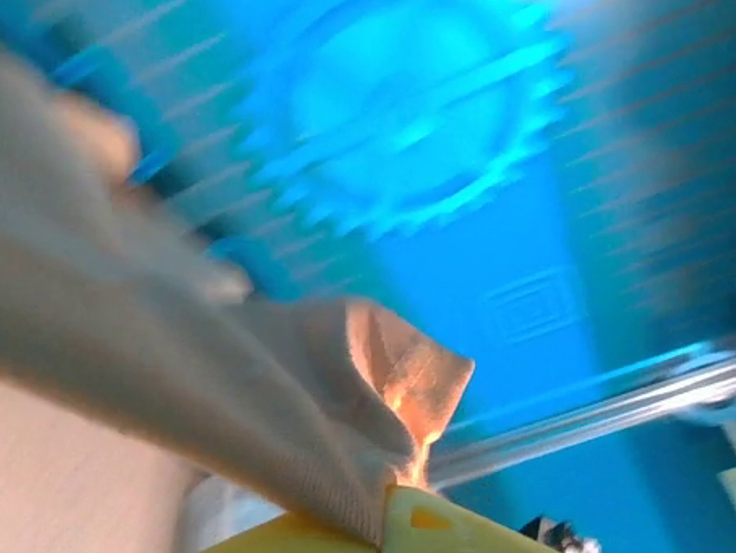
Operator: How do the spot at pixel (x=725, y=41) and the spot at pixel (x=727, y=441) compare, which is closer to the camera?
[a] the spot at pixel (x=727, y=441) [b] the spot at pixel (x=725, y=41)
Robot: b
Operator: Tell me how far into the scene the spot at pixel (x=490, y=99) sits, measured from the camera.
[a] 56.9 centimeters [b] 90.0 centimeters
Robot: a
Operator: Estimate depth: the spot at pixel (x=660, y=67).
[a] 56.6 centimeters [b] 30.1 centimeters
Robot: a
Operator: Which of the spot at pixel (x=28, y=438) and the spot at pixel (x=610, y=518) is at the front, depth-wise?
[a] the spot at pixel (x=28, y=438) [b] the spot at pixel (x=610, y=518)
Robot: a
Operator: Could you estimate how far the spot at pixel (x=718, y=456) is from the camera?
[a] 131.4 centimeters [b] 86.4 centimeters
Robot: b
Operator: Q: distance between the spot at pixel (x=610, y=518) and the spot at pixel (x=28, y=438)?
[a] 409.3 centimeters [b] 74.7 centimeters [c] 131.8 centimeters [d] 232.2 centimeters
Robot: b
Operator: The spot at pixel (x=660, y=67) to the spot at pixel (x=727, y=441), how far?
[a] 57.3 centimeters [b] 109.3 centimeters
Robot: a
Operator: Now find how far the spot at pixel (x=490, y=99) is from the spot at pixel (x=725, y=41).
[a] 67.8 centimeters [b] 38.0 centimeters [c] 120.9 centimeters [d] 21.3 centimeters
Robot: d
